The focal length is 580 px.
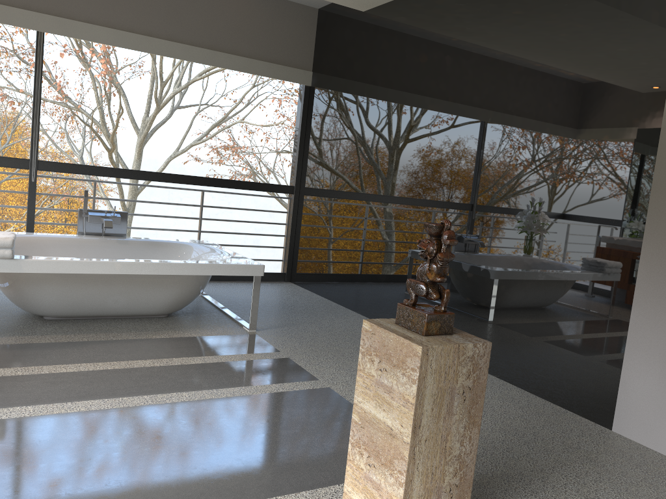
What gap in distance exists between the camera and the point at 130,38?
17.4 feet

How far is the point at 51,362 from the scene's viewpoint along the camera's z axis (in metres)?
3.21

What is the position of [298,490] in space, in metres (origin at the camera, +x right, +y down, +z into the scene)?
(-0.13, 0.92, 2.15)

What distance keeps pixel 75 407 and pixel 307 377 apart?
4.21 feet

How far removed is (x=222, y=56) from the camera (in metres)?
5.75

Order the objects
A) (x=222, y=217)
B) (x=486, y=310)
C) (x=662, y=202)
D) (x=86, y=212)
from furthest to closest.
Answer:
(x=222, y=217) → (x=86, y=212) → (x=486, y=310) → (x=662, y=202)

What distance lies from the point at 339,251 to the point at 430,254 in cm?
372

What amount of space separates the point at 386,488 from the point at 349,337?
8.46ft

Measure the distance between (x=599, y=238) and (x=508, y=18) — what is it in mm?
1644

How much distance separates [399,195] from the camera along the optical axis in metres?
4.81

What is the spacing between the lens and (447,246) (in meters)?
1.86

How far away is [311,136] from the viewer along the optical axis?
623 cm

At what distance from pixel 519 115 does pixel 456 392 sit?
2450mm

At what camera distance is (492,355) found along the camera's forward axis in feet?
12.6

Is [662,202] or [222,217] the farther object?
[222,217]

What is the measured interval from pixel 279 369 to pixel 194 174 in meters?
4.54

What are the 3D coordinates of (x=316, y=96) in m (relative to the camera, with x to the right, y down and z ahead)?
(-0.18, -1.57, 6.16)

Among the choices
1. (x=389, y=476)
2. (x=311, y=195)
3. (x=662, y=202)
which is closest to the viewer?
(x=389, y=476)

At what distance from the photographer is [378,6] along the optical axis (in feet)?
17.0

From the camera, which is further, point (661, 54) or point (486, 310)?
point (486, 310)

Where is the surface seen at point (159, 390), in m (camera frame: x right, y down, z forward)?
(-0.89, 0.76, 2.98)

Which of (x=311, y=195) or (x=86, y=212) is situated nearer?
(x=86, y=212)

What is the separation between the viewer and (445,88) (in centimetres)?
436
